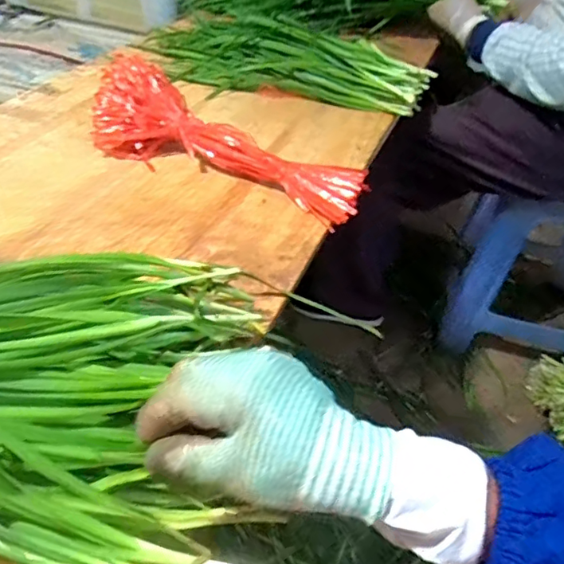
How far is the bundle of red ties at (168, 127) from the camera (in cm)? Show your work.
Endpoints: (96, 92), (347, 221)
Actual size: about 30.1 cm
Apparent size = sqrt((347 - 96)^2 + (221 - 92)^2) = 282 px
Focal length: about 540 px
Depth = focal length * actual size / apparent size = 540 * 30.1 / 282 = 57.6 cm
